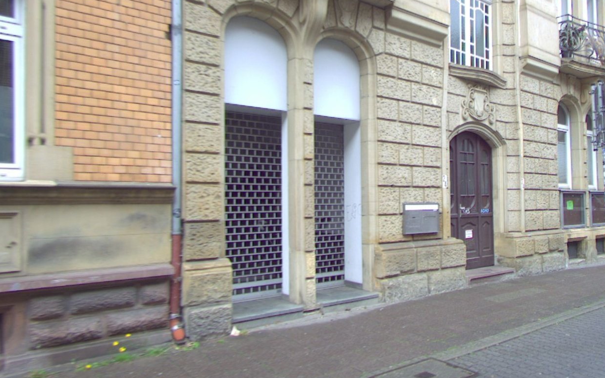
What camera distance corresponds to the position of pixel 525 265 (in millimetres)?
8836

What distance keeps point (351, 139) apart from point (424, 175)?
1264 millimetres

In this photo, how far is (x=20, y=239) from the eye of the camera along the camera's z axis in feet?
14.6

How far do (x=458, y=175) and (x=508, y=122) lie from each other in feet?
5.44

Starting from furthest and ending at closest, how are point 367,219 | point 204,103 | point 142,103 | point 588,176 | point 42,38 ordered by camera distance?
point 588,176 > point 367,219 > point 204,103 > point 142,103 > point 42,38

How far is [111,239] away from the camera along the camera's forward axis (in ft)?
15.9

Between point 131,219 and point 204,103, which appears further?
point 204,103

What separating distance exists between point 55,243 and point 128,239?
2.05 feet

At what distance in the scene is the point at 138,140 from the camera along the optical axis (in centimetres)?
502

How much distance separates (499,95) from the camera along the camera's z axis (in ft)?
29.3

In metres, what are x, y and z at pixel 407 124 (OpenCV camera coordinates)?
(1.59, -0.94, 7.22)

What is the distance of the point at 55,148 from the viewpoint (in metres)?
4.59

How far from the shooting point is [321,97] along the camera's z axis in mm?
6647

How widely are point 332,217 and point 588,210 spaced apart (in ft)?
22.3

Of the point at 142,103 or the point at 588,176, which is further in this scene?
the point at 588,176

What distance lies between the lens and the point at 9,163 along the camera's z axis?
4.66 m

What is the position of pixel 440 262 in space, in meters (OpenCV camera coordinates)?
(2.14, 1.10, 7.38)

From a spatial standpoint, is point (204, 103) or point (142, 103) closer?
point (142, 103)

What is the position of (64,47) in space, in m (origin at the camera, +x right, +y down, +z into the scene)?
(-2.15, -1.24, 4.65)

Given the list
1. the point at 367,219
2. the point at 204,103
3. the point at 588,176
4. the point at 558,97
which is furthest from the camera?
the point at 588,176

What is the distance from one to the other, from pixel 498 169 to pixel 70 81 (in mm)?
7355

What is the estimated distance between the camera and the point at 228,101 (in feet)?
19.3

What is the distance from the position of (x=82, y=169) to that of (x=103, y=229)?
569 millimetres
